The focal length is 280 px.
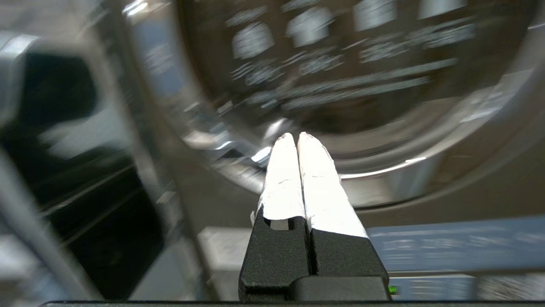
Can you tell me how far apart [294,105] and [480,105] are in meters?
0.218

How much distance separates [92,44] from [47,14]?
6.4 cm

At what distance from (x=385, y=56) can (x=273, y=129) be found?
164 millimetres

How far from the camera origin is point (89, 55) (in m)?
0.393

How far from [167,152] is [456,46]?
0.402 metres

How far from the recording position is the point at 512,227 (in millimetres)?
377

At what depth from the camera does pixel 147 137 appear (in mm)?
429

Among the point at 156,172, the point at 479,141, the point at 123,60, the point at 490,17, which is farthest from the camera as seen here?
the point at 156,172

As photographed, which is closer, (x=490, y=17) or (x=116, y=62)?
(x=490, y=17)

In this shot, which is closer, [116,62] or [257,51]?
[257,51]

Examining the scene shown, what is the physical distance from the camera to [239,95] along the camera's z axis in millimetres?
365

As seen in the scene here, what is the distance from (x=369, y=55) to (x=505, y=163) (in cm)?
22.0

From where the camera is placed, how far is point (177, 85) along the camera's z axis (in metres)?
0.372

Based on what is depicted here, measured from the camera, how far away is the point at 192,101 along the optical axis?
378 millimetres

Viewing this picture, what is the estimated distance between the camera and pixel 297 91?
1.155ft

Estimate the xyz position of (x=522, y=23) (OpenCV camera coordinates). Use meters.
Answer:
(0.259, -0.136, 0.286)

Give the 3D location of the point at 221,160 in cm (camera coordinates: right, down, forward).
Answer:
(-7.7, 0.9, 40.9)

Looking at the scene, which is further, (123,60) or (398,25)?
(123,60)

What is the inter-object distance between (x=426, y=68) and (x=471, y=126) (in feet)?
0.295

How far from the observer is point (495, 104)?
0.318 meters

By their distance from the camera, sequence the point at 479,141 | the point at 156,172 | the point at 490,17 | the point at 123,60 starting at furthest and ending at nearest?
the point at 156,172 > the point at 123,60 > the point at 479,141 > the point at 490,17

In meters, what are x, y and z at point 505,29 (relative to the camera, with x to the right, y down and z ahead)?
(0.245, -0.132, 0.290)

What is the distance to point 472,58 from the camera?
0.305 m
